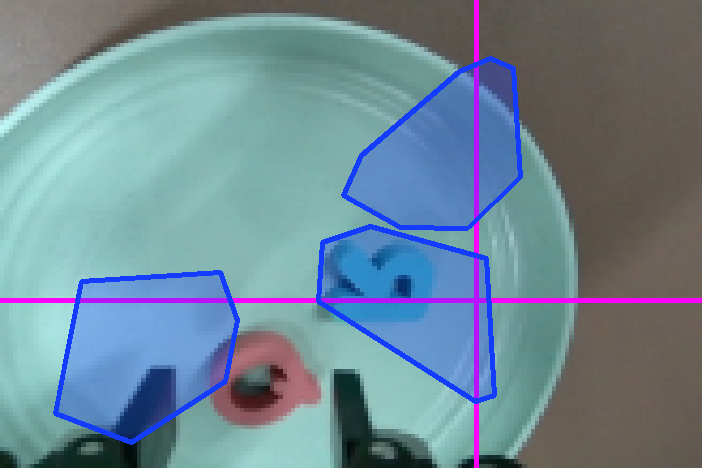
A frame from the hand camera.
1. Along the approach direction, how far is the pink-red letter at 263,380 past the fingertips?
About 3 cm
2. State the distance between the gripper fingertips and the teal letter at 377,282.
About 6 cm
